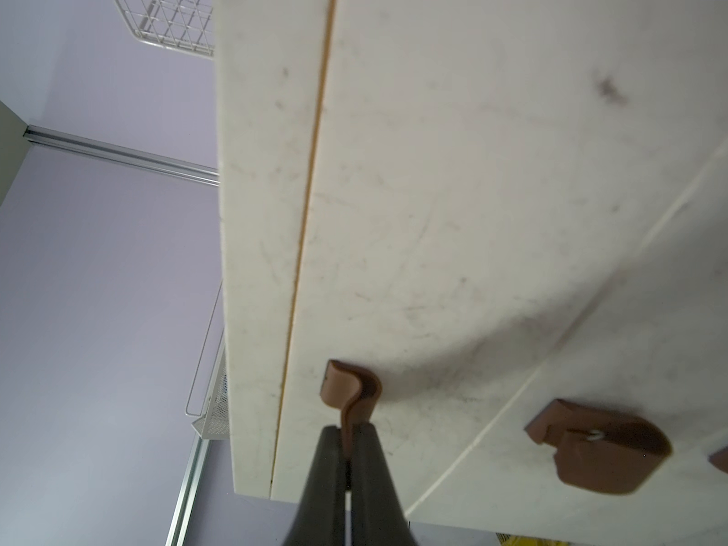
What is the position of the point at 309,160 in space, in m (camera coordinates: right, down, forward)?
(-0.011, -0.020, 0.057)

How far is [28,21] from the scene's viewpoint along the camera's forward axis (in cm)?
41.3

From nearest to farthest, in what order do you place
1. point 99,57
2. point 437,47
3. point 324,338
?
point 437,47 < point 324,338 < point 99,57

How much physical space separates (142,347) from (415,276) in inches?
28.06

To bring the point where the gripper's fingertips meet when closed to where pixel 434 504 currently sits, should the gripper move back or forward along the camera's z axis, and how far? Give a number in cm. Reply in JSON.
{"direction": "forward", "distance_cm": 7.4}

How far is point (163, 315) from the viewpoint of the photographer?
0.62 meters

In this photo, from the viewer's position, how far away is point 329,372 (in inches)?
3.84

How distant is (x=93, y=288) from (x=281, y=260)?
0.76 m

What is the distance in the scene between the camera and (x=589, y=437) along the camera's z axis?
0.356 ft

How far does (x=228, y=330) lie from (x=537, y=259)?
0.09 m

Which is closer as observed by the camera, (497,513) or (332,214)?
(332,214)

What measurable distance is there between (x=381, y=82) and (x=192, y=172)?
2.474 ft

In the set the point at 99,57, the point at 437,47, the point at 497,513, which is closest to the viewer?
the point at 437,47

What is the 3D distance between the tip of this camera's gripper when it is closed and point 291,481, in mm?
83

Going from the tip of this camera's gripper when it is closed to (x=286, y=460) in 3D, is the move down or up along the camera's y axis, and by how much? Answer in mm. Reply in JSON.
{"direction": "down", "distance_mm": 30}

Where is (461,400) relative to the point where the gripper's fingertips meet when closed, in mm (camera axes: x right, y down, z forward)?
(40, -7, 16)

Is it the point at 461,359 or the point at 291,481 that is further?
the point at 291,481

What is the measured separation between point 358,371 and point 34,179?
2.996 feet

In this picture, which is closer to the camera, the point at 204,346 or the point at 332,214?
the point at 332,214

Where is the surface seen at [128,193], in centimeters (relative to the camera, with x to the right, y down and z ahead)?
(-52.9, -16.6, 64.8)

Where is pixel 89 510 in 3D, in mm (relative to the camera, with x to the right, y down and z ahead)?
(-504, 406, 535)

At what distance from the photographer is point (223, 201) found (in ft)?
0.21

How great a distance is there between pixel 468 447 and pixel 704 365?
3.12 inches

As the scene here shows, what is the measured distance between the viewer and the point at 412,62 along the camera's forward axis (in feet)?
0.16

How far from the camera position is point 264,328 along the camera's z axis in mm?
91

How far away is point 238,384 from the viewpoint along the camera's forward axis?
0.11m

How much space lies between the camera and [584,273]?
73 mm
